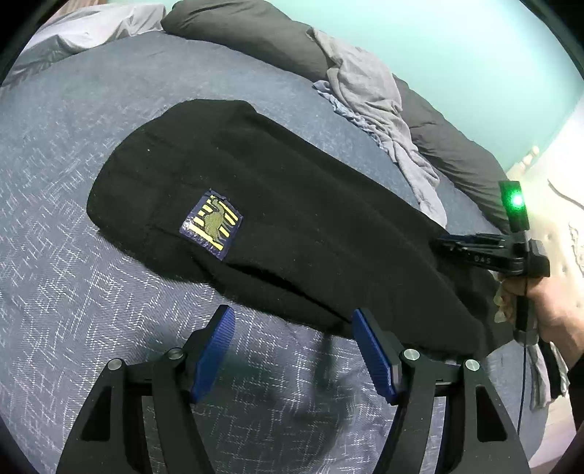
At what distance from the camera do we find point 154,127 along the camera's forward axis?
12.1 cm

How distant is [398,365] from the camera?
6.7 centimetres

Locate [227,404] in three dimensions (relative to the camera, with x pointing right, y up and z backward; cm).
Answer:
(-3.7, -8.8, -10.1)

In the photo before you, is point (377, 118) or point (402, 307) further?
point (377, 118)

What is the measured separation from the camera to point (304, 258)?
13.3 cm

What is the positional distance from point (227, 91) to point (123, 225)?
1.062 ft

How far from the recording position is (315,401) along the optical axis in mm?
123

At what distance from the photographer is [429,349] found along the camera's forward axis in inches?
5.96

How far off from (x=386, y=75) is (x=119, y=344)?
0.81 meters

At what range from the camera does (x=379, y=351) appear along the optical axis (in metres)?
0.08

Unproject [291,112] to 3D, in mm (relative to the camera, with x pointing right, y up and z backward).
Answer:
(-3, 238, -340)

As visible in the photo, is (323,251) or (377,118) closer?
(323,251)

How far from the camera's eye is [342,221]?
17.1 centimetres

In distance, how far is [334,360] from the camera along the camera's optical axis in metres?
0.14

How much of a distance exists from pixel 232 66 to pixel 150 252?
52.8cm

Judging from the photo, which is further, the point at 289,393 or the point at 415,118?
the point at 415,118

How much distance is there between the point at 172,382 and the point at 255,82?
1.654 ft
